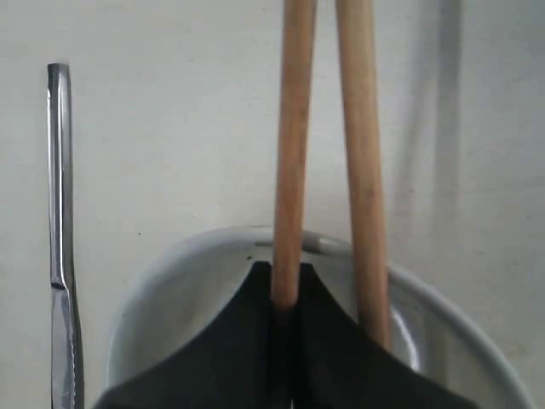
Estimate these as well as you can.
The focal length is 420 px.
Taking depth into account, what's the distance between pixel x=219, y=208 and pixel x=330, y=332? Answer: Approx. 4.4 inches
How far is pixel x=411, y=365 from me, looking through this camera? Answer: Approx. 5.9 inches
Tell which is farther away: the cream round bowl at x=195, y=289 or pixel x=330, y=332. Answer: The cream round bowl at x=195, y=289
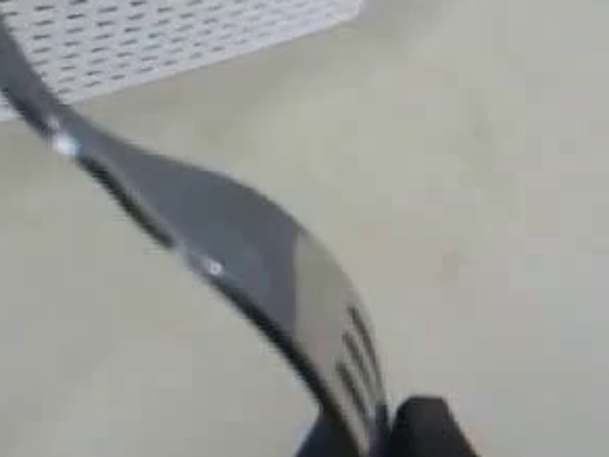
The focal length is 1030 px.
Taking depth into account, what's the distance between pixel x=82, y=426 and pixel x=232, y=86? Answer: Approx. 5.4 inches
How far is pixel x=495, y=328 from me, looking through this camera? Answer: Approx. 14.2 inches
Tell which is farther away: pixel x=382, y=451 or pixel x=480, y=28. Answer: Pixel x=480, y=28
